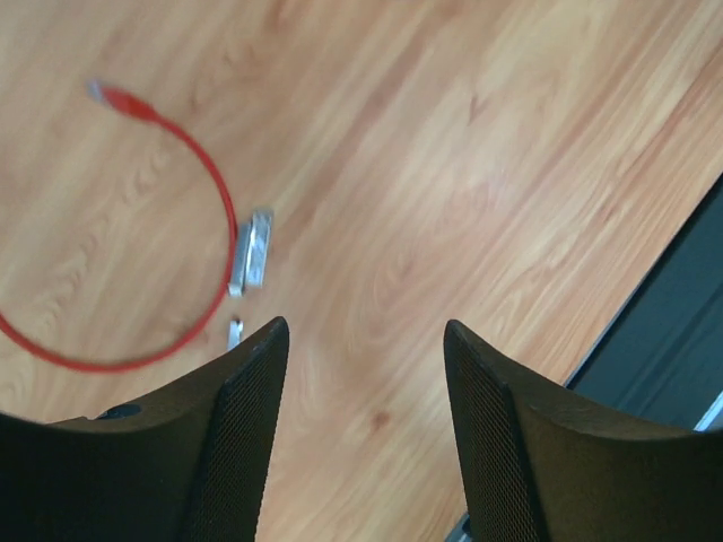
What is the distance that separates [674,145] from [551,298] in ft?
0.53

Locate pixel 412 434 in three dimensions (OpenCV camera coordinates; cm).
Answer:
(3.7, 13.6, 37.3)

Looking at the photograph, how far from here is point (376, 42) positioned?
0.33m

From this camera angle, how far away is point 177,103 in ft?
1.05

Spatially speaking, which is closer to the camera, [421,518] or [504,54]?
[504,54]

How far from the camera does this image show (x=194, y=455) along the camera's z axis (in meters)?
0.07

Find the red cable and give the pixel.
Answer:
(229, 204)

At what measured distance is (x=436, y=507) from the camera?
1.263ft

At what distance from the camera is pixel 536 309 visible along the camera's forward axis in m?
0.37

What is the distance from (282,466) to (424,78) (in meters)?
0.33

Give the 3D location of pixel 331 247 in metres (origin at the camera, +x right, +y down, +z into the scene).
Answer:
(-0.029, -0.021, 0.345)

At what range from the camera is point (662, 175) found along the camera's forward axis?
0.36m

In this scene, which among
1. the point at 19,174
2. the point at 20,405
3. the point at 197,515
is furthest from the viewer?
the point at 20,405

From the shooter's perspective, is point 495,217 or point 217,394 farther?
point 495,217

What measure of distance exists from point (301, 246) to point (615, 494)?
1.002 ft

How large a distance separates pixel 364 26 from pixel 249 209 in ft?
0.53

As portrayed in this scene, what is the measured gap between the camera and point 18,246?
32.4cm

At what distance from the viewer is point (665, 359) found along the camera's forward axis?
0.38 m
